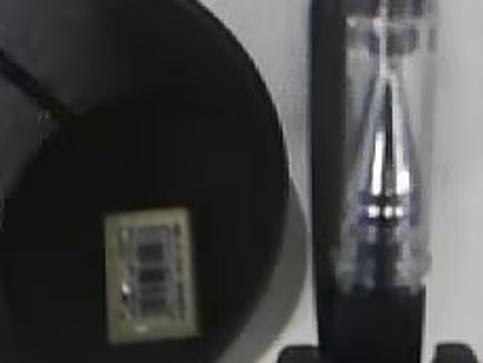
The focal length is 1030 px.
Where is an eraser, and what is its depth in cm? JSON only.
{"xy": [150, 279], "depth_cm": 26.2}
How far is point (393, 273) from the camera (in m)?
0.108
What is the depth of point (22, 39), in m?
0.209
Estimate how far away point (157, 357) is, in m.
0.255
